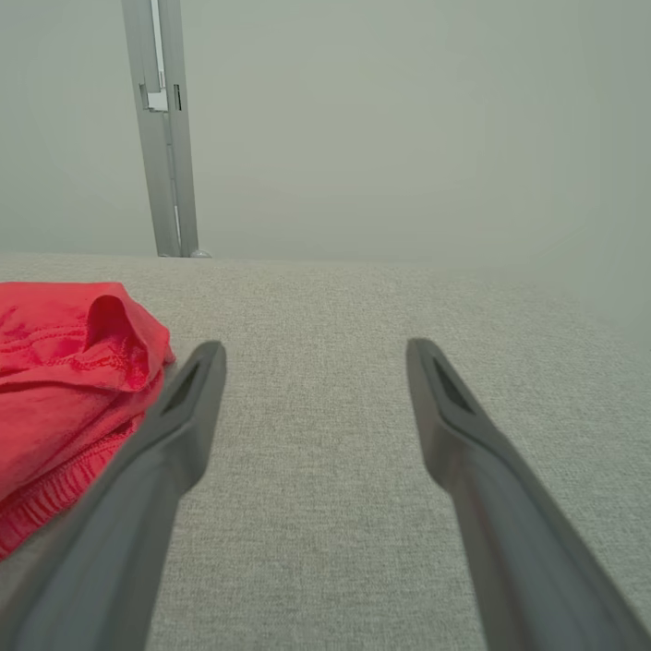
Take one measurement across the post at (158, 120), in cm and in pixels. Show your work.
Actual size ≈ 7.6 cm
Opposite edges: (137, 123), (188, 118)
Size in pixels = √((188 − 137)² + (123 − 118)²) = 51 px
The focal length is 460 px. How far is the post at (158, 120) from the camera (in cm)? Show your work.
Distance = focal length × actual size ÷ size in pixels = 460 × 7.6 ÷ 51 = 68.5 cm
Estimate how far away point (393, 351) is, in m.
0.337
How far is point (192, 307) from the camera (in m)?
0.371
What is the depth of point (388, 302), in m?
0.405
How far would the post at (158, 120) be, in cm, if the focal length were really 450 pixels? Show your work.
Distance = focal length × actual size ÷ size in pixels = 450 × 7.6 ÷ 51 = 67.1 cm
